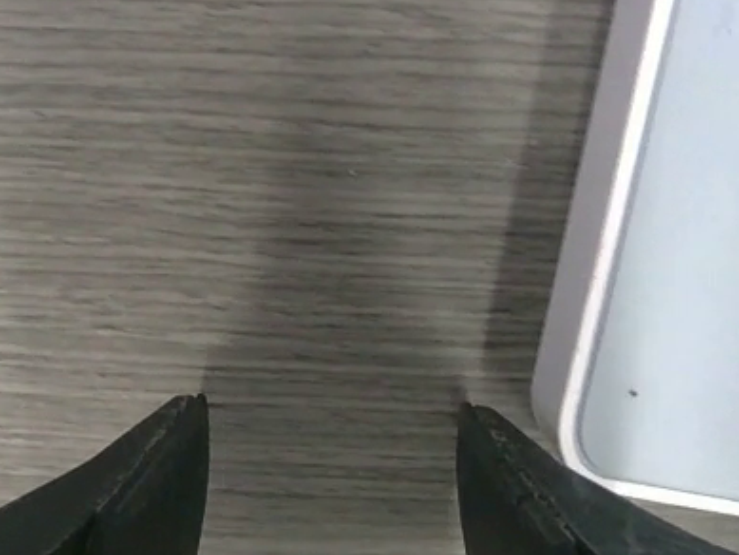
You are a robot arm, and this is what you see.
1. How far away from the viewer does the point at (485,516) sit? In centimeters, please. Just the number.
12
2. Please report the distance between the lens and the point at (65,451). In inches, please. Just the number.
6
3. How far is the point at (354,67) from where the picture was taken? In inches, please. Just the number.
6
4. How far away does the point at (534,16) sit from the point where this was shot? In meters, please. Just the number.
0.15
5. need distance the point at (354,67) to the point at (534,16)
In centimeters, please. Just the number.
3
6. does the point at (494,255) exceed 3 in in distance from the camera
yes
